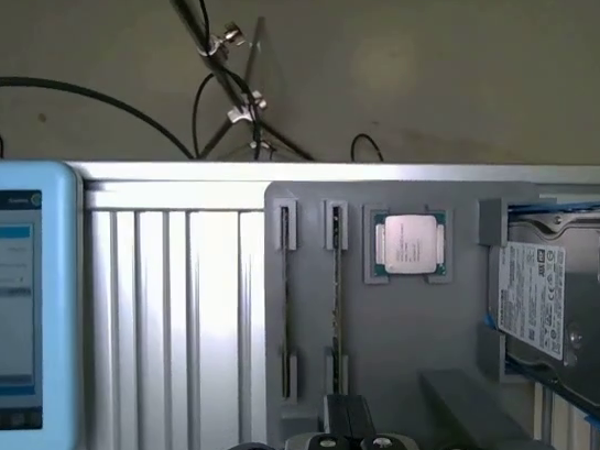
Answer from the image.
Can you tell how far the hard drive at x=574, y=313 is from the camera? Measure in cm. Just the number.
21.7
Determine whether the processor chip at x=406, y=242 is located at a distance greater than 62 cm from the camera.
No
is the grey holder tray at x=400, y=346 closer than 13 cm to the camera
No
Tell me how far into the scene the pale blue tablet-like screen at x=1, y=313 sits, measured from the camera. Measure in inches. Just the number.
11.7
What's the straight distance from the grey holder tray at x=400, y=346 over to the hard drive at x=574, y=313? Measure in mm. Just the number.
133
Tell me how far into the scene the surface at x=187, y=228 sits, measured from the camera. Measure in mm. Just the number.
335
